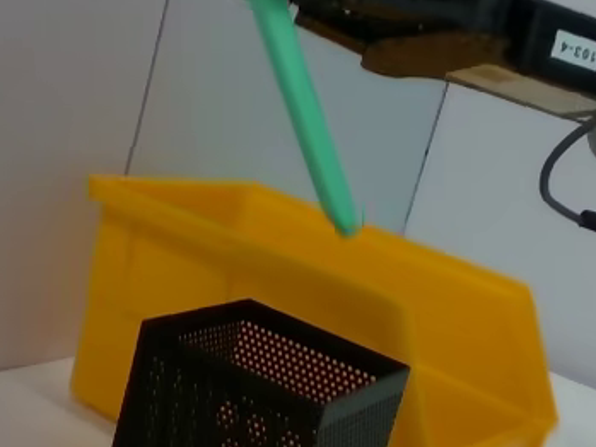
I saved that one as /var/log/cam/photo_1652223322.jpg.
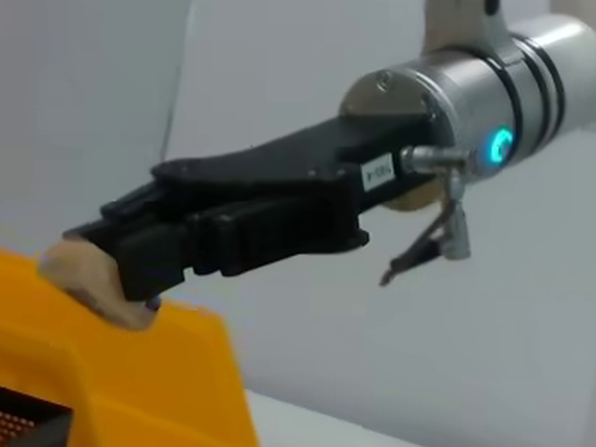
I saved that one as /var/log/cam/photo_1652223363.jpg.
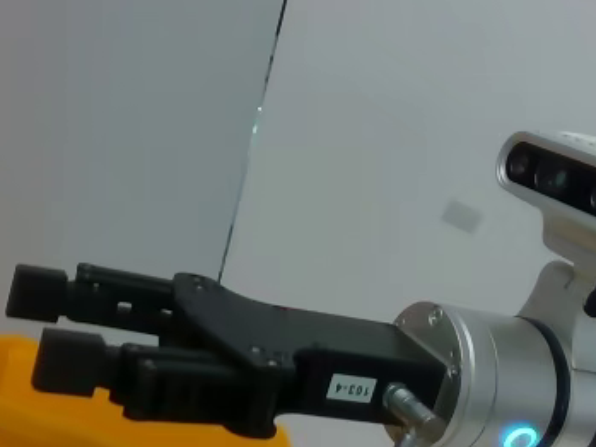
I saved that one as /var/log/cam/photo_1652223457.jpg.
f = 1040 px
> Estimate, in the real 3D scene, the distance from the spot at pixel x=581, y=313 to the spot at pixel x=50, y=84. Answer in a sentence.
In the real scene, the spot at pixel x=581, y=313 and the spot at pixel x=50, y=84 are separated by 39.1 centimetres, point to point.
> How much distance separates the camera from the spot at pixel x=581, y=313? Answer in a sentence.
Seen from the camera, the spot at pixel x=581, y=313 lies at a depth of 37.0 centimetres.
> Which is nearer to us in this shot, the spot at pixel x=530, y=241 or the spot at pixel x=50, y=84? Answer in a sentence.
Looking at the spot at pixel x=530, y=241 and the spot at pixel x=50, y=84, the camera sits closer to the spot at pixel x=50, y=84.
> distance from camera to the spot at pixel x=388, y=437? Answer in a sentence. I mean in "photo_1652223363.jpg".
Along the camera's viewing axis, the spot at pixel x=388, y=437 is 83.6 centimetres out.
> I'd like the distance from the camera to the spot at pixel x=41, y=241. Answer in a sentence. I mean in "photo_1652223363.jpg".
The distance from the camera to the spot at pixel x=41, y=241 is 76.2 centimetres.
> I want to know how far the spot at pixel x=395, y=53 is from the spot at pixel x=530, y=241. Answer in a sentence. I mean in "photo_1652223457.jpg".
The real-world distance between the spot at pixel x=395, y=53 and the spot at pixel x=530, y=241 is approximately 19.4 centimetres.
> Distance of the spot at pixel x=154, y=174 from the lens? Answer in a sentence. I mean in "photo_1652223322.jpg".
The picture puts the spot at pixel x=154, y=174 at a depth of 60.5 centimetres.
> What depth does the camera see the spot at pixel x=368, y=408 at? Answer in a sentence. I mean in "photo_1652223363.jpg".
The distance between the lens and the spot at pixel x=368, y=408 is 87.9 centimetres.
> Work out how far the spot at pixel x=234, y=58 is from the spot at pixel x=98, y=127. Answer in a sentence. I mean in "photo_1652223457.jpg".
The spot at pixel x=234, y=58 and the spot at pixel x=98, y=127 are 19.2 centimetres apart.
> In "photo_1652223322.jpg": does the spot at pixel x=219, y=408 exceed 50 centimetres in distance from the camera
No
